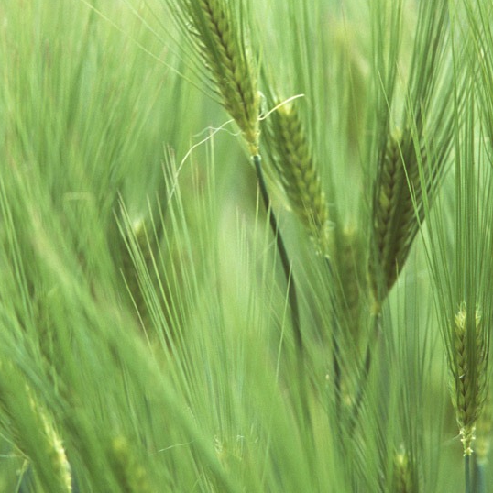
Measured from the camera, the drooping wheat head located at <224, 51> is 56 cm away.
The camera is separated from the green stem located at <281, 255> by 57 cm.
